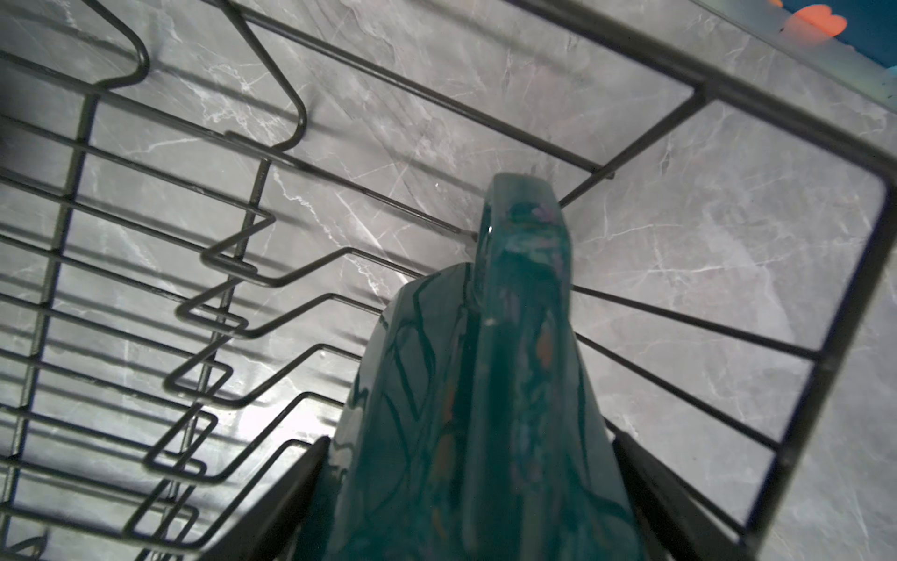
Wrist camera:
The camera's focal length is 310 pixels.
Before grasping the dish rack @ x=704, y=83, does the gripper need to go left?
no
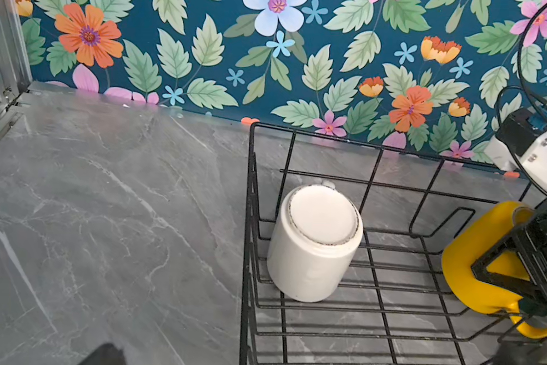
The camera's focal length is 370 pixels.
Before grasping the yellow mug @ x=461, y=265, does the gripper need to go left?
no
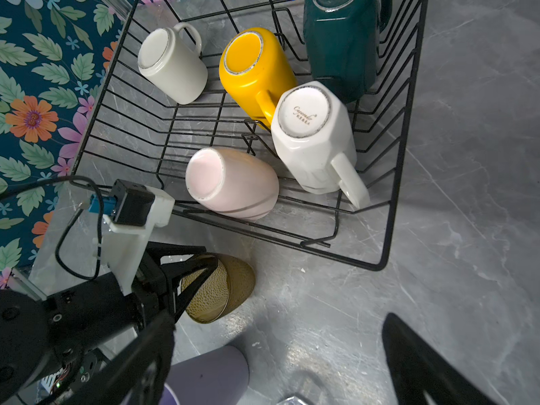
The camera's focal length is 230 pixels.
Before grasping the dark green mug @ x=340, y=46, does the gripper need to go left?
no
